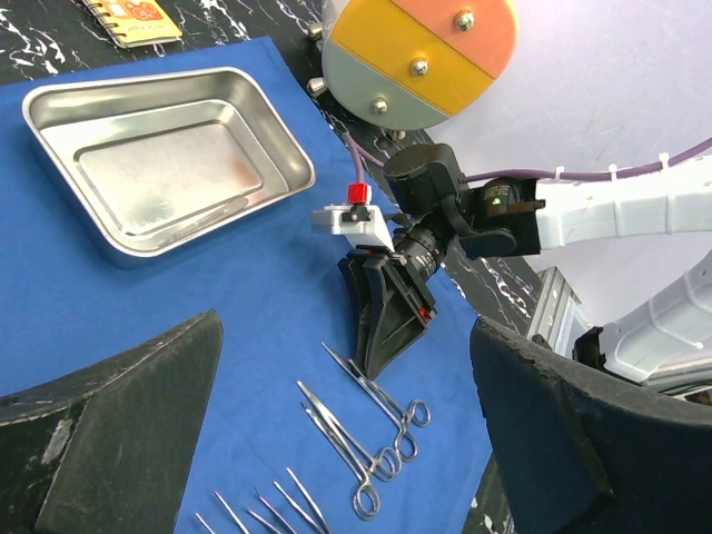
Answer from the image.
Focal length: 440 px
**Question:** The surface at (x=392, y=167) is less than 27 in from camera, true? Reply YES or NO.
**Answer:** YES

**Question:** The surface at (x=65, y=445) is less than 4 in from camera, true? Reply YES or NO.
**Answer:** YES

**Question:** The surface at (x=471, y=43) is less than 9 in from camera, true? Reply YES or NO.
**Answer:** NO

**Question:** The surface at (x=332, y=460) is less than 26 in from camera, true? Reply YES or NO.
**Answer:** YES

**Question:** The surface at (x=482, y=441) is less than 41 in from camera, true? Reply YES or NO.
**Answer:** YES

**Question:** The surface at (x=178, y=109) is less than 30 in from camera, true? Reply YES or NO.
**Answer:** YES

